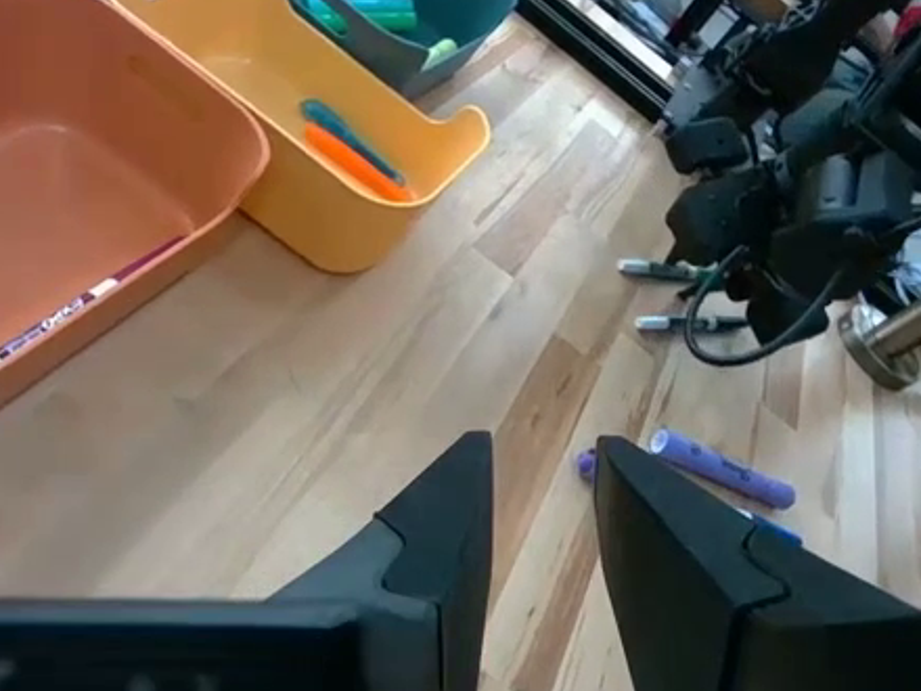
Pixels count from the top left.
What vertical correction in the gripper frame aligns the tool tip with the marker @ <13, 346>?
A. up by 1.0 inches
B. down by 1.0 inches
B
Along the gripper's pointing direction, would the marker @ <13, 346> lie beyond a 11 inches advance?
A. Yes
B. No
B
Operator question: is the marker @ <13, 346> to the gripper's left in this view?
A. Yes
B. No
A
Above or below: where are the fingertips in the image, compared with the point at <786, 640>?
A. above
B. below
A
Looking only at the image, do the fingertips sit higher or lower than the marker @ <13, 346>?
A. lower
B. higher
A
